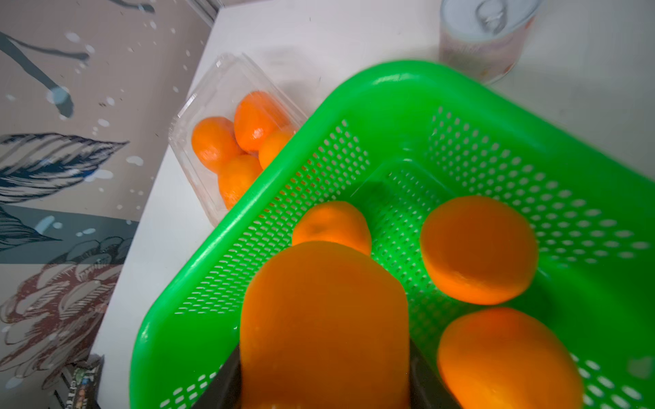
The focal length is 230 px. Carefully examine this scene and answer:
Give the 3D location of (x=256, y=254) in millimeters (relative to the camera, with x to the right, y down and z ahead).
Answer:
(-73, 52, 241)

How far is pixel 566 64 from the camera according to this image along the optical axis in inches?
8.32

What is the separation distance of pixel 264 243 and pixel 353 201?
0.107 meters

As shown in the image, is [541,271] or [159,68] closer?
[541,271]

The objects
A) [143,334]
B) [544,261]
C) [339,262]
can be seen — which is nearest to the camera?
[339,262]

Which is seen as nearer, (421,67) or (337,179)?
(421,67)

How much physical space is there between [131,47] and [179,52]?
88 mm

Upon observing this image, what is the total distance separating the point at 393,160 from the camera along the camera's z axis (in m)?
0.250

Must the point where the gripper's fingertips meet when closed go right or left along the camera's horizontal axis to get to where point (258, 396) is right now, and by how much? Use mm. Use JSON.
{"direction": "left", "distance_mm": 18}

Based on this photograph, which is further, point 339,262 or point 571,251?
point 571,251

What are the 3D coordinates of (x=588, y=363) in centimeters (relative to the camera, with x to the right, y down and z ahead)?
(18.5, 10.6, 16.0)

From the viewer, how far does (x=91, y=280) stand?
44.0 cm

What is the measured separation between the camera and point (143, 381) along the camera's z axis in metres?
0.217

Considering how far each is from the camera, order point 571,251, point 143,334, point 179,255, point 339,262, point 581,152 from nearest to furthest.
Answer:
point 339,262 < point 581,152 < point 571,251 < point 143,334 < point 179,255

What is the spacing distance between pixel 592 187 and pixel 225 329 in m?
0.344

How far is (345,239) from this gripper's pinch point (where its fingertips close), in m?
0.107

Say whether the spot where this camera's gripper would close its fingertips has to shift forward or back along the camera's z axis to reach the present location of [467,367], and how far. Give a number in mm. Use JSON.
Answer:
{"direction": "forward", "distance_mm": 48}

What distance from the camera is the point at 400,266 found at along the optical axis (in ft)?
0.758

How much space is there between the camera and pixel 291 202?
0.726ft

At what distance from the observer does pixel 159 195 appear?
1.390ft

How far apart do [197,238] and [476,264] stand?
0.366 m

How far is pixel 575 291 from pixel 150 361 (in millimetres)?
368

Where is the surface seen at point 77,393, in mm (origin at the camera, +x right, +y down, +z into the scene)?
(-401, 288, 370)

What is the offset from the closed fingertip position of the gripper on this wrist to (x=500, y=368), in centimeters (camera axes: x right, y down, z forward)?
(10.0, 3.9, 3.7)

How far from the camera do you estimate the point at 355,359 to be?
0.201ft

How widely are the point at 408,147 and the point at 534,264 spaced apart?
0.132 metres

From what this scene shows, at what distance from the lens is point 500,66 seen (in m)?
0.214
